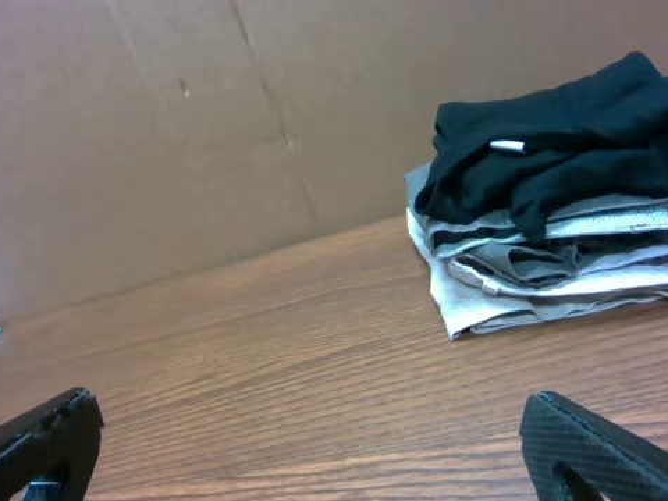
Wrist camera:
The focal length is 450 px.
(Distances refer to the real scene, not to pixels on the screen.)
Determine the distance from the point at (x=414, y=25) to the point at (x=106, y=324).
Approximately 0.561 m.
How far does the point at (x=362, y=46) sit from the point at (x=281, y=269)?
Around 0.294 m, point to point.
I'd like the distance from the camera to the point at (x=362, y=46).
0.543 m, roughly.
hey which is further back, the point at (x=137, y=407) or the point at (x=281, y=269)
It's the point at (x=281, y=269).
how far away is the point at (x=461, y=333) from the camera in this shot
It's roughly 0.381 m from the lens.
